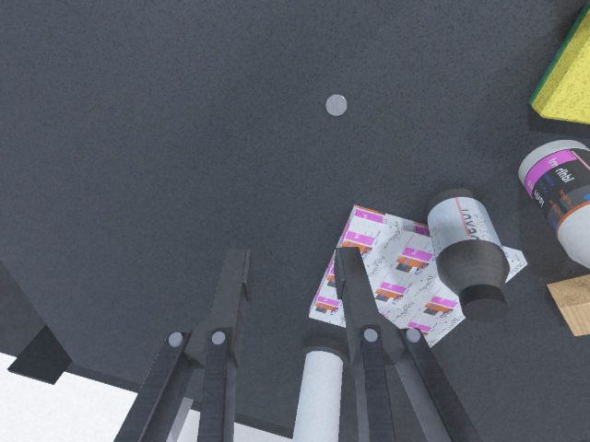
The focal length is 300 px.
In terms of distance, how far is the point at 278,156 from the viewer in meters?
0.312

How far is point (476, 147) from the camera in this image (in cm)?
26.8

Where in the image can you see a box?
[398, 274]

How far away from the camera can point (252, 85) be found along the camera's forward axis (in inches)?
10.61

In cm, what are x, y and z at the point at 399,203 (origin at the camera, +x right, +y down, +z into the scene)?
(11.1, -1.8, 32.2)

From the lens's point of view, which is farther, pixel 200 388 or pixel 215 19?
pixel 200 388

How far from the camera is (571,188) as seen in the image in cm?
21.4

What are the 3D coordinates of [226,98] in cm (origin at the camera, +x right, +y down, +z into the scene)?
(-6.4, -11.4, 28.2)

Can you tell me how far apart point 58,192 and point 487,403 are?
81.3 centimetres

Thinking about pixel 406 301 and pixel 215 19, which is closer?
pixel 215 19

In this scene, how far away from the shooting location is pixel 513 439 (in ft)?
2.200

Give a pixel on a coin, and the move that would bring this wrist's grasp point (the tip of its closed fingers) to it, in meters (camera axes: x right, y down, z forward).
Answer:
(336, 105), offset (0.037, -0.119, 0.119)

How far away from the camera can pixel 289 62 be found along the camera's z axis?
251mm

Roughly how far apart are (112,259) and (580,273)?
63.8 centimetres

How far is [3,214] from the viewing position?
47.6 centimetres

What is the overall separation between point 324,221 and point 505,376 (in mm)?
434

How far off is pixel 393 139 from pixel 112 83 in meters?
0.273

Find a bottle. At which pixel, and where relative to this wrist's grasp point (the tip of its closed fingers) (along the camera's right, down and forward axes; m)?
(468, 253), offset (0.136, 0.007, 0.091)

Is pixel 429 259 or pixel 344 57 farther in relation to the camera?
pixel 429 259

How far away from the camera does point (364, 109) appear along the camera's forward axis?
0.264m
